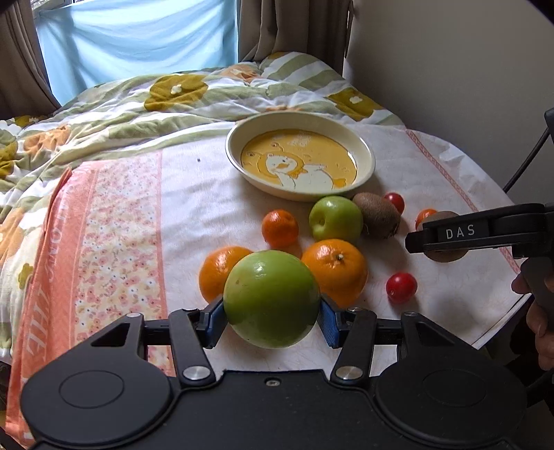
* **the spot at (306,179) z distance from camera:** 32.3 cm.
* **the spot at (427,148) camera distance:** 41.5 cm.
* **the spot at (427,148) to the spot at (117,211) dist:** 53.2 cm.
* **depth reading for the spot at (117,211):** 28.4 cm.
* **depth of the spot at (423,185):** 34.9 cm.
